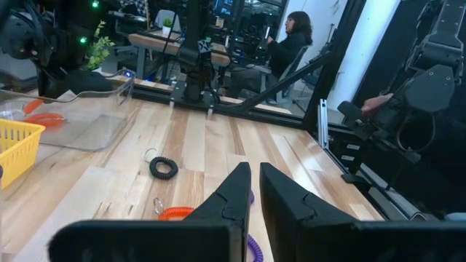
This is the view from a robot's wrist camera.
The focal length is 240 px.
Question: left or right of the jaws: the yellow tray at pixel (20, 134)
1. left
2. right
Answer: 1

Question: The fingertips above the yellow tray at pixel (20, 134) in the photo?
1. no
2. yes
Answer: 1

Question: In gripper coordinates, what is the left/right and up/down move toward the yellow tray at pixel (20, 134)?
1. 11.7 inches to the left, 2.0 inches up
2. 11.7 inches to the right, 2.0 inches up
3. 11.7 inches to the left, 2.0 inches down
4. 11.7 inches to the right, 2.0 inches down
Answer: 3

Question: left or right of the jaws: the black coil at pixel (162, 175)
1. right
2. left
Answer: 2

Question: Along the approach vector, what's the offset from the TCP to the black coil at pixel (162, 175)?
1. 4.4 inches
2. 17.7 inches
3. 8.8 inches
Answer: 3

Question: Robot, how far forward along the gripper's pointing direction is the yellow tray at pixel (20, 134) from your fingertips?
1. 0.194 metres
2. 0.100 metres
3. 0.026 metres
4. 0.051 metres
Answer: 1

